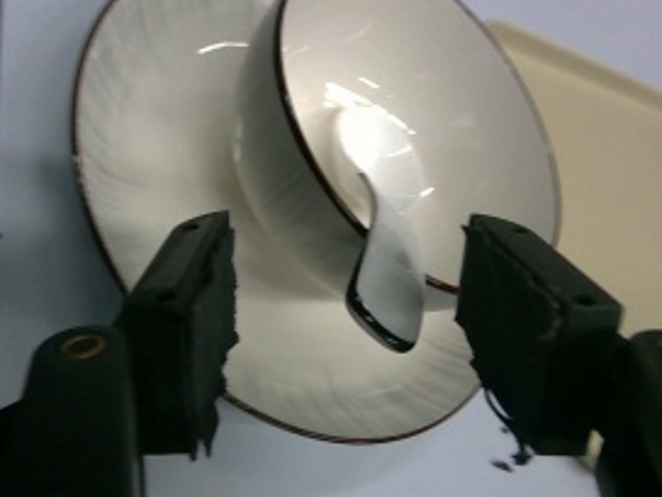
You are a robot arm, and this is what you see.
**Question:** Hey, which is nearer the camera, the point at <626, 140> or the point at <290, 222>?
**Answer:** The nearer to the camera, of the point at <626, 140> and the point at <290, 222>, is the point at <290, 222>.

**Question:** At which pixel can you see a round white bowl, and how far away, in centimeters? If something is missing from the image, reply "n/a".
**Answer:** <417, 103>, 19 cm

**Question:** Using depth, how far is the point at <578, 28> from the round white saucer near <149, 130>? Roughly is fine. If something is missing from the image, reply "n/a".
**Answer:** Taking depth into account, the point at <578, 28> and the round white saucer near <149, 130> are 40 cm apart.

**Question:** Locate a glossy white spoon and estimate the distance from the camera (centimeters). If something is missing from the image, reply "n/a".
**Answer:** <380, 266>, 10 cm

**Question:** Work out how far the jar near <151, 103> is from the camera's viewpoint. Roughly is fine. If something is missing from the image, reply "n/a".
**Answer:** n/a

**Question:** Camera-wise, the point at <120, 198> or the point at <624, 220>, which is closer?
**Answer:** Out of the point at <120, 198> and the point at <624, 220>, closest to the camera is the point at <120, 198>.

